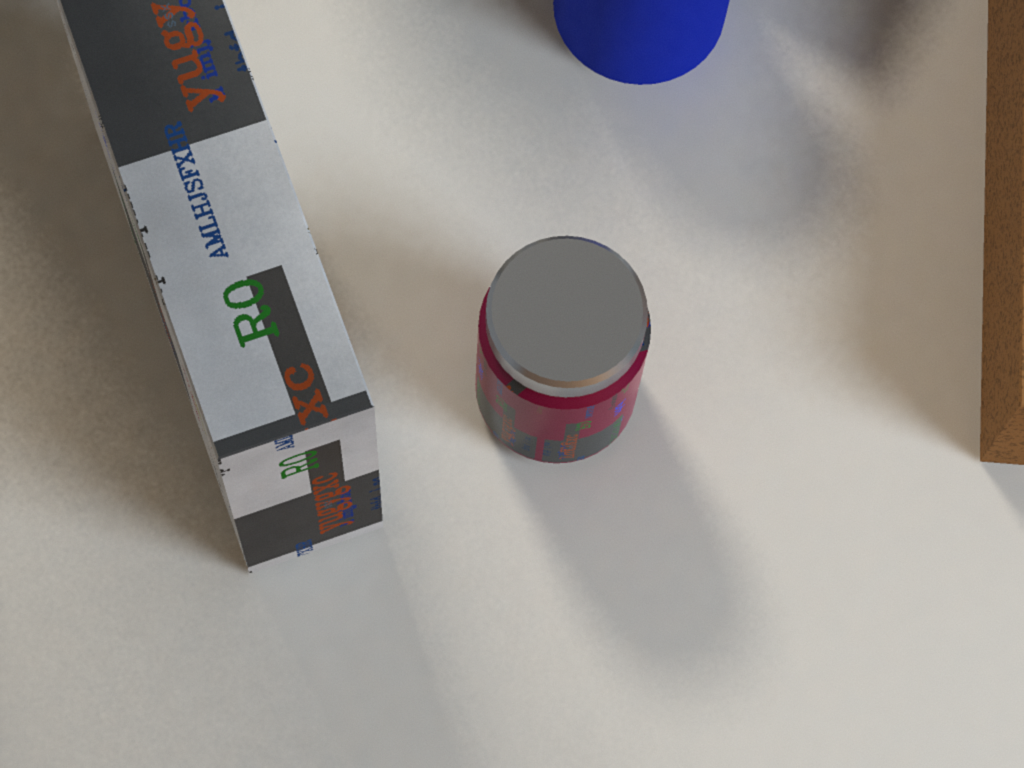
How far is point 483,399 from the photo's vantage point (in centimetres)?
101.6

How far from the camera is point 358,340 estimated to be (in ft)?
3.453

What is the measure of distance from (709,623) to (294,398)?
0.231 meters

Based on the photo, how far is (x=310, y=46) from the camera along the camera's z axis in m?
1.094

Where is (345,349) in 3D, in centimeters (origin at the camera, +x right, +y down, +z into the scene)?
(-5.8, -1.2, 88.0)

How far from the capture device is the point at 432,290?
1060 mm

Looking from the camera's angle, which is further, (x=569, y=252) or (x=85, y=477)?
(x=85, y=477)

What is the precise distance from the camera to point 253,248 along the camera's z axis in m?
0.891

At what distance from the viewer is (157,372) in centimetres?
104.6

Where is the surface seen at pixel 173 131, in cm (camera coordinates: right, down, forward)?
(-12.0, -9.0, 90.4)

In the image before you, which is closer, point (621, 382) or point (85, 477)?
point (621, 382)

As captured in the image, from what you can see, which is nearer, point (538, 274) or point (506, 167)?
point (538, 274)

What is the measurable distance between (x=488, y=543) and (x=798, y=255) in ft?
0.594

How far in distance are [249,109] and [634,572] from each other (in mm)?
254

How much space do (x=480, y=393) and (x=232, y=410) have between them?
167 millimetres

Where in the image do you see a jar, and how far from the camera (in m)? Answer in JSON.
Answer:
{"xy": [561, 349], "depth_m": 0.950}

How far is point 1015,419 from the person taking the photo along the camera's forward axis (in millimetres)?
988

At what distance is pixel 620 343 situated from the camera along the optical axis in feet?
3.121
